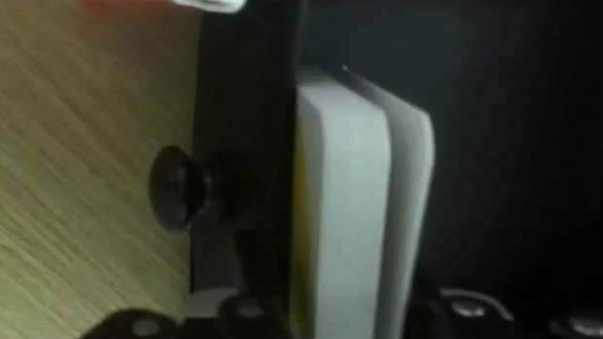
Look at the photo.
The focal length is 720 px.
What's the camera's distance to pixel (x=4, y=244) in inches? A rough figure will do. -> ~8 in
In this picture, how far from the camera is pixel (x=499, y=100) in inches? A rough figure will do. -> ~11 in
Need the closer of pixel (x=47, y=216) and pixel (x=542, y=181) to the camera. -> Pixel (x=47, y=216)
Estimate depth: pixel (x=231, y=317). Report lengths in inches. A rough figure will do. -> ~5 in
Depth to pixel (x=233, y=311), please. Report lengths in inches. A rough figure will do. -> ~5 in
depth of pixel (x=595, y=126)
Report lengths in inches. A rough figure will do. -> ~12 in
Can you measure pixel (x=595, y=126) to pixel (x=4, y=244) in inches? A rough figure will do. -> ~9 in
